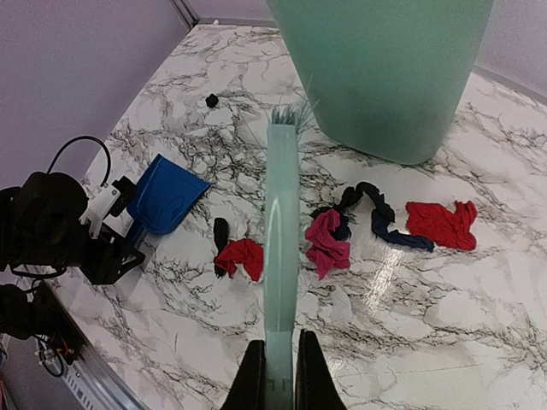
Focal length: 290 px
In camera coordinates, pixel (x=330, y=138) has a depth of 409 mm.
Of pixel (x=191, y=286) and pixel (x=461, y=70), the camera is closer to pixel (x=461, y=70).
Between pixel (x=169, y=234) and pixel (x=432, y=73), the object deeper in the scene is pixel (x=169, y=234).
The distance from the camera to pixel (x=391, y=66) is 201 mm.
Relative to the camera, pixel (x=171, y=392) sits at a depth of 342 mm.
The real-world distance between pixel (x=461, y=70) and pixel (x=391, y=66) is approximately 61 mm.
